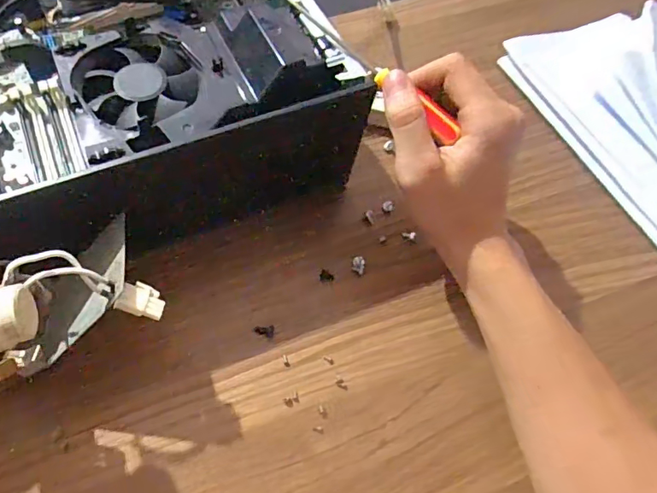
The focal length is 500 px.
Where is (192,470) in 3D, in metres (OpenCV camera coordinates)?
(-0.079, 0.128, 0.278)

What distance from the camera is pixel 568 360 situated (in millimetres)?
290

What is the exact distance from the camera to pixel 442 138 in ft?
0.991

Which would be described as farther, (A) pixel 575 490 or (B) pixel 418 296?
(B) pixel 418 296

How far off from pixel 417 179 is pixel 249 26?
0.492ft

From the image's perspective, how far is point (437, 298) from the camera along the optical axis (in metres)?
0.355

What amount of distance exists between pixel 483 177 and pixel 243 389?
0.612ft

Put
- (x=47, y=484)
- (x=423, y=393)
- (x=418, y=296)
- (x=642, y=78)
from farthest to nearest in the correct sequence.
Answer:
(x=642, y=78), (x=418, y=296), (x=423, y=393), (x=47, y=484)

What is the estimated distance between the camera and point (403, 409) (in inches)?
12.44

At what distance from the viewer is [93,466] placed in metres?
0.270

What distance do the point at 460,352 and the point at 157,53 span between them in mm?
284

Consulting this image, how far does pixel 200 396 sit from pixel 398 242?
17.4cm

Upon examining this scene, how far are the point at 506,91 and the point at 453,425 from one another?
299 mm

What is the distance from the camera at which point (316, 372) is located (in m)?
0.316

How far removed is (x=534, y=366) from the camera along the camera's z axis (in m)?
0.294

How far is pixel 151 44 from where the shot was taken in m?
0.331

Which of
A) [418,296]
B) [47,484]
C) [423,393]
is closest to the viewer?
[47,484]

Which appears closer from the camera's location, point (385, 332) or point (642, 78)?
point (385, 332)

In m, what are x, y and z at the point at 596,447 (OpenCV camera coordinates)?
(0.131, 0.100, 0.276)

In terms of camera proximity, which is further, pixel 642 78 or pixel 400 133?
pixel 642 78

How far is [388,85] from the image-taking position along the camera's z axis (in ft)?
0.968

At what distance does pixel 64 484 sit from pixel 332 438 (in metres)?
0.155

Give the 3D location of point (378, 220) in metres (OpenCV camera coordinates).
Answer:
(0.033, -0.019, 0.374)
